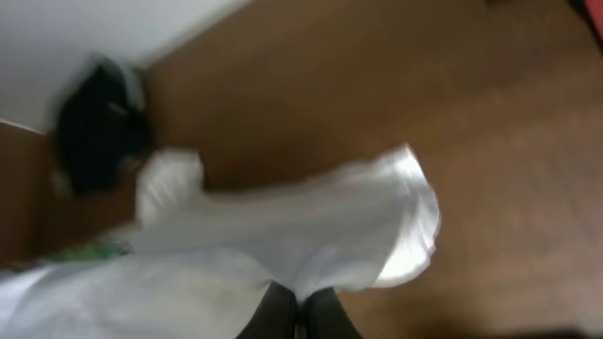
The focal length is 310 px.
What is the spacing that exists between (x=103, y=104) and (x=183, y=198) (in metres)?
0.295

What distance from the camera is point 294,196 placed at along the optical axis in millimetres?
495

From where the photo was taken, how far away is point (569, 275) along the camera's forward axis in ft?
1.124

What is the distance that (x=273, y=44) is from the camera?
59.9cm

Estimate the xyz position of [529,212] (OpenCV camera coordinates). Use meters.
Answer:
(0.282, 0.054, 0.370)

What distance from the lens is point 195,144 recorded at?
634 millimetres

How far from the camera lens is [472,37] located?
1.446 ft

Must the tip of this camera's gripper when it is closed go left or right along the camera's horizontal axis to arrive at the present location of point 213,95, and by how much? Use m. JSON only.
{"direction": "left", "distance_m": 0.179}

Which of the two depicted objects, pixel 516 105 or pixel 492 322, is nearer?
pixel 492 322

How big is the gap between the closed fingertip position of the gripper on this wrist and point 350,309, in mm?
387

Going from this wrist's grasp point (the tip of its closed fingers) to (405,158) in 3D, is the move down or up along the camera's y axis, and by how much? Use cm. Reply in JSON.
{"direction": "up", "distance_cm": 4.9}

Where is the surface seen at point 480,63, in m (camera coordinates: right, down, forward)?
(0.256, -0.148, 0.429)

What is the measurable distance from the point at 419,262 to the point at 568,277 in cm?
15.7

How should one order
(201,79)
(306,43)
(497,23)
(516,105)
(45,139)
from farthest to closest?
1. (45,139)
2. (201,79)
3. (306,43)
4. (497,23)
5. (516,105)

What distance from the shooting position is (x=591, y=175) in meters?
0.352

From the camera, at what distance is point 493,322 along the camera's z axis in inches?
14.28

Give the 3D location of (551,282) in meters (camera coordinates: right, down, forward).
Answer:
(0.291, 0.131, 0.348)

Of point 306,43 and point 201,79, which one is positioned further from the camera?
point 201,79

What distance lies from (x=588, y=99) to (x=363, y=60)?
29.7 cm

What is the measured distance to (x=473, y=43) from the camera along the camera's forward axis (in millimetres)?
438

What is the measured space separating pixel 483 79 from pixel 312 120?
26.0cm

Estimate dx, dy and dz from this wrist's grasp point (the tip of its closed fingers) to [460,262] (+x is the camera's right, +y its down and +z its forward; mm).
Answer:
(208, 86, 296)

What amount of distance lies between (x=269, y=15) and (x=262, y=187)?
355 mm

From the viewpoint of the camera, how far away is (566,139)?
36.9cm

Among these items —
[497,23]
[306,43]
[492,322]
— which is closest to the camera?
[492,322]

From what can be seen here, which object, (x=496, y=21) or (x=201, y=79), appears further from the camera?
(x=201, y=79)

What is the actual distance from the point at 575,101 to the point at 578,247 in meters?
0.176
